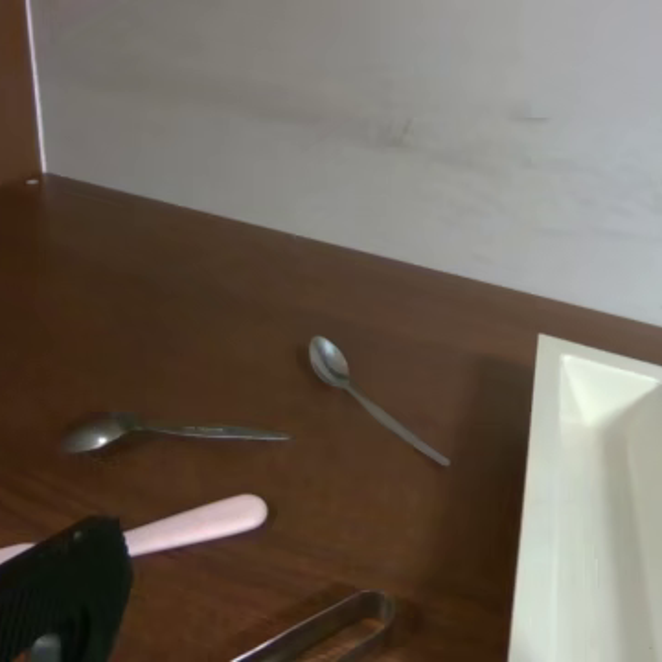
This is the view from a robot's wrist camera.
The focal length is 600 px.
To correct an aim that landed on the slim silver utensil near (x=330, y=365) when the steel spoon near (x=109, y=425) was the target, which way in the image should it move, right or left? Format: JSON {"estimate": "left"}
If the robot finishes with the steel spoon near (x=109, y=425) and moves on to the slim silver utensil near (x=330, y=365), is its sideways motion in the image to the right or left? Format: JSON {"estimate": "right"}
